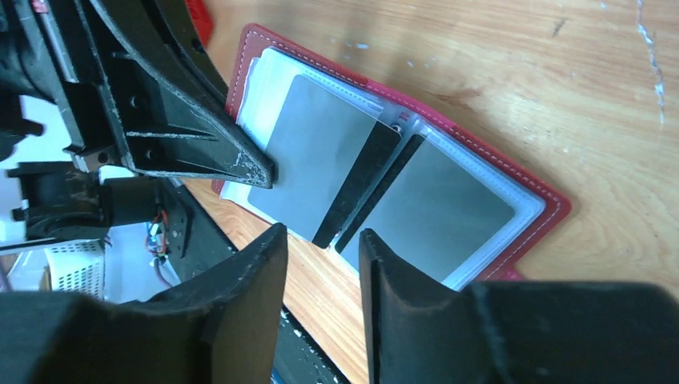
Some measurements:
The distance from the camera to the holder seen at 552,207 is 13.9 cm.
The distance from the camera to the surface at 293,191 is 18.1 cm.
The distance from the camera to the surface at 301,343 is 28.2 cm.
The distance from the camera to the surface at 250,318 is 8.7 cm.
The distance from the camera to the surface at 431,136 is 14.6 cm.
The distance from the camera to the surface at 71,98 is 16.3 cm.
